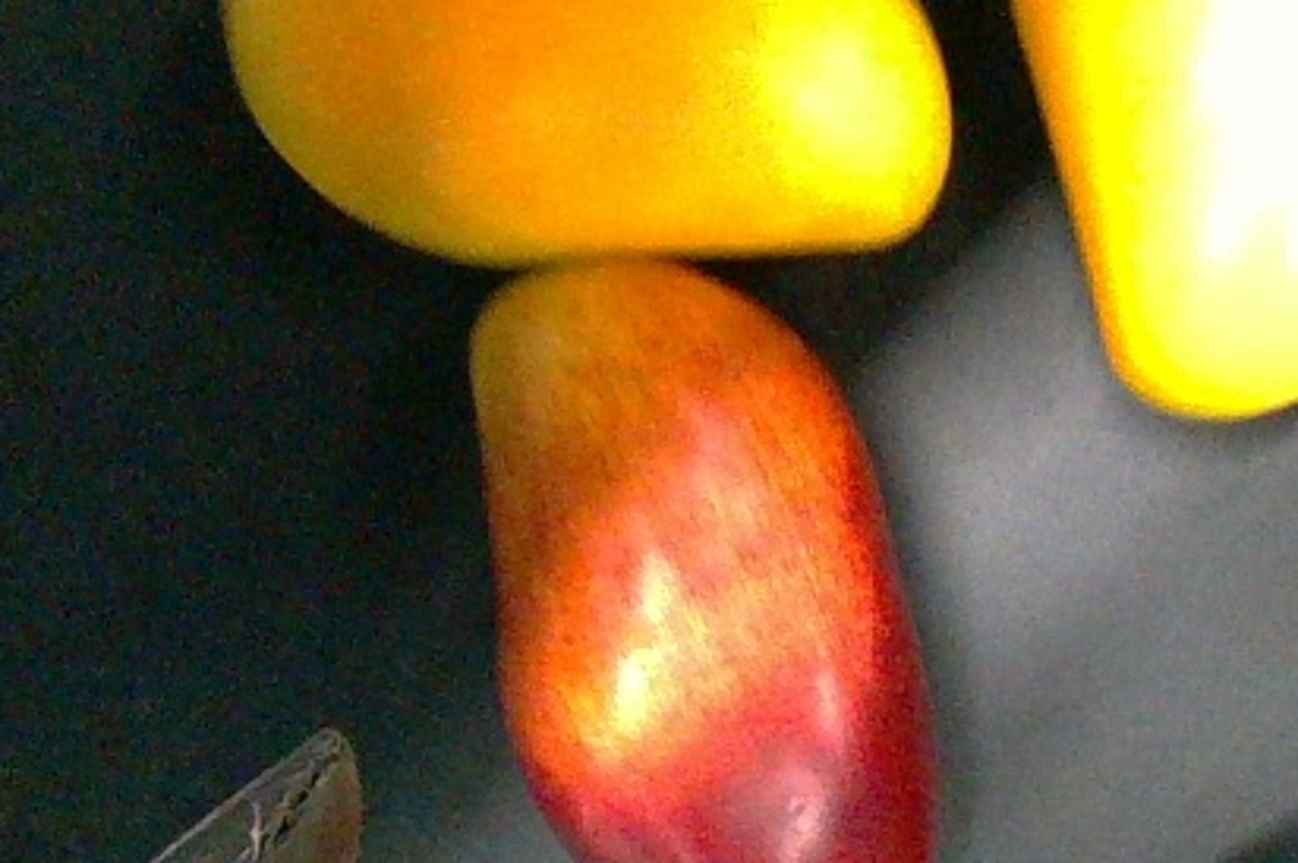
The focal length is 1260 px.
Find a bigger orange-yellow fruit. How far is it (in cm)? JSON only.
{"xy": [527, 51], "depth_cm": 17.6}
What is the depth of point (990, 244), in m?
0.212
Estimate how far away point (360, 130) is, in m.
0.188
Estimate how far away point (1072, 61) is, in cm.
17.5
